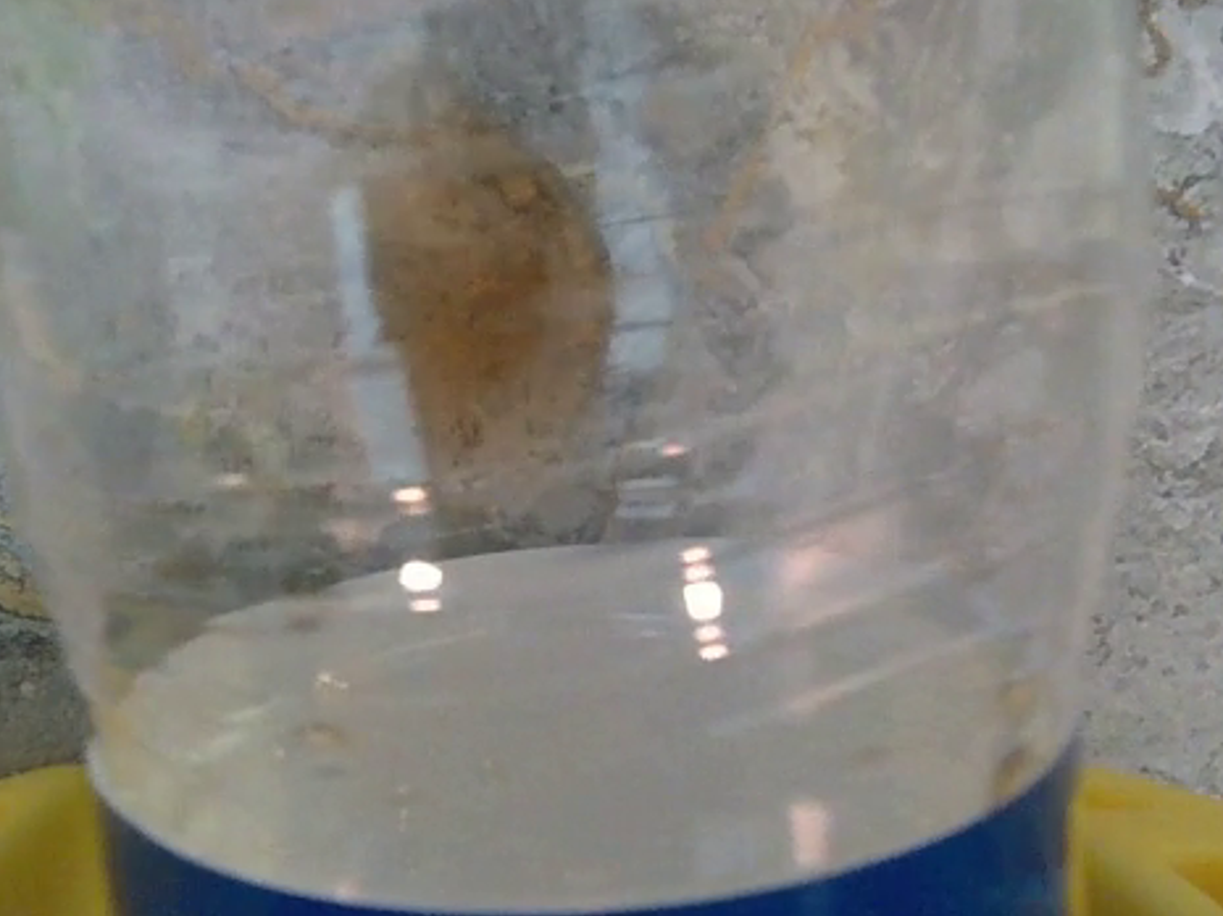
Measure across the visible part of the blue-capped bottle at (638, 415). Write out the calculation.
Actual size ≈ 10.8 cm
Opposite edges: (1, 415), (1127, 415)
Apparent size = 1127 − 1 = 1126 px
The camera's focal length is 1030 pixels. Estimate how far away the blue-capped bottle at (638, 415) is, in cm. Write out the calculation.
Distance from the camera = focal length × actual size ÷ apparent size = 1030 × 10.8 ÷ 1126 = 9.9 cm
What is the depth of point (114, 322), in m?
0.090
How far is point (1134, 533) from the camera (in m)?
0.104
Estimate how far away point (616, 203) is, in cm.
9.5
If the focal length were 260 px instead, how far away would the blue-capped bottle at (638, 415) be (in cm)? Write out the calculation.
Distance from the camera = focal length × actual size ÷ apparent size = 260 × 10.8 ÷ 1126 = 2.5 cm
